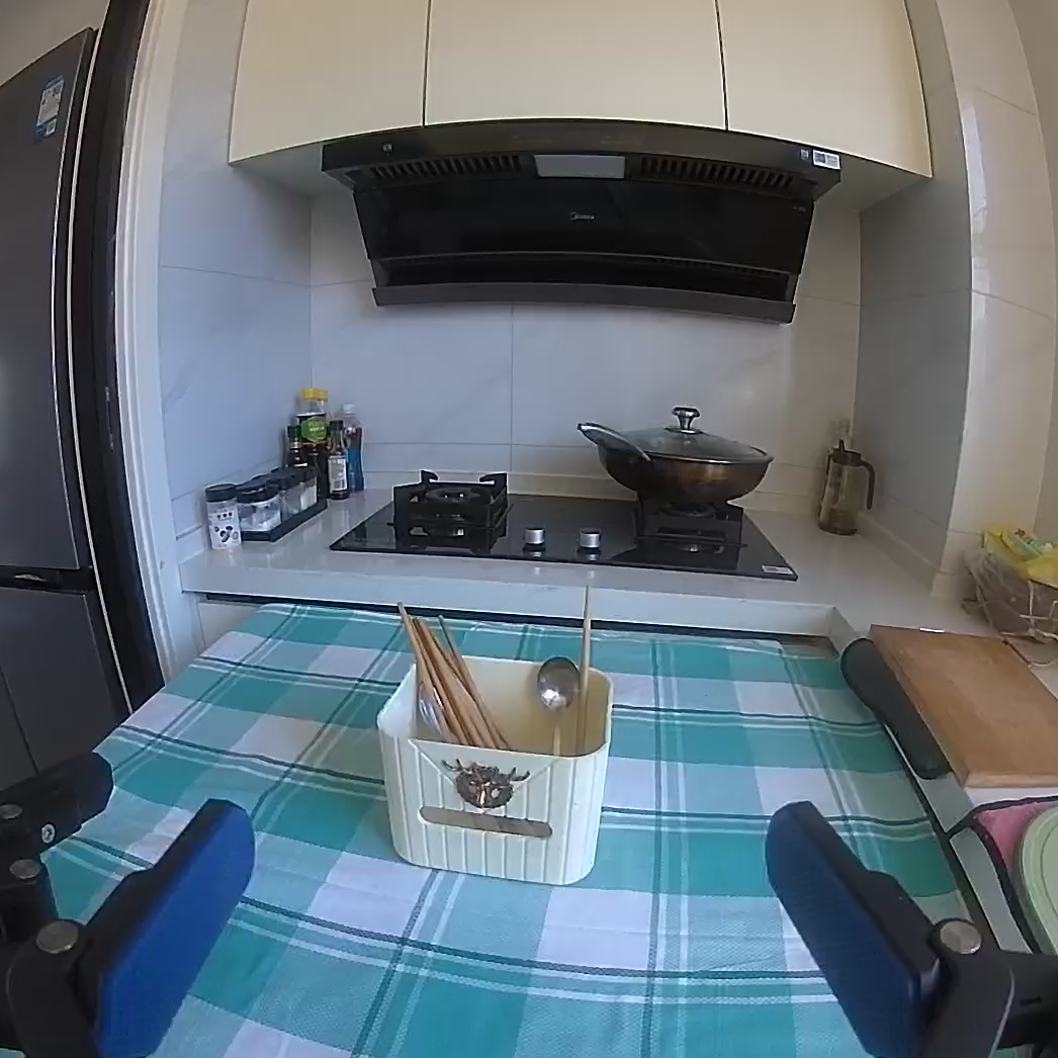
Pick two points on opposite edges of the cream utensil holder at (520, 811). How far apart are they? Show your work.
Physical size ≈ 15.4 cm
Opposite edges: (383, 755), (605, 780)
Size in the image = √((605 − 383)² + (780 − 755)²) = 223 px
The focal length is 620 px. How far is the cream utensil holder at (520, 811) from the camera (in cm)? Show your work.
Distance from the camera = focal length × physical size / size in the image = 620 × 15.4 / 223 = 42.8 cm
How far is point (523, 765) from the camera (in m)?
0.398
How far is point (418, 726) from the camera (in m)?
0.494
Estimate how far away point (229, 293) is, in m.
0.956
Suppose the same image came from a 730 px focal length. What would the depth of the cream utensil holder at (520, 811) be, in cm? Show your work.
Distance from the camera = focal length × physical size / size in the image = 730 × 15.4 / 223 = 50.4 cm
